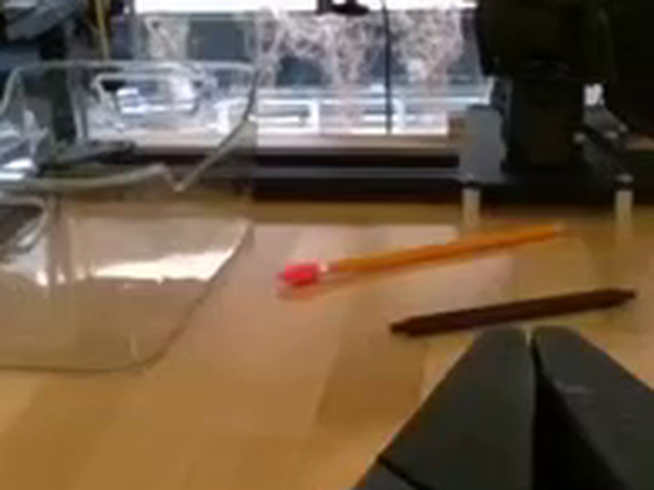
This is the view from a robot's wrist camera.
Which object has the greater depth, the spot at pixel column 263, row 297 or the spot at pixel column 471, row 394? the spot at pixel column 263, row 297
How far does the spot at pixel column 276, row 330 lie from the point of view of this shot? 23.6 inches
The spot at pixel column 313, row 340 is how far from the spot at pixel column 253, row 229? 7.0 inches
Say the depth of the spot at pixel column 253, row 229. 29.4 inches
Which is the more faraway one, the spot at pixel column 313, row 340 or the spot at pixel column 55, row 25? the spot at pixel column 55, row 25
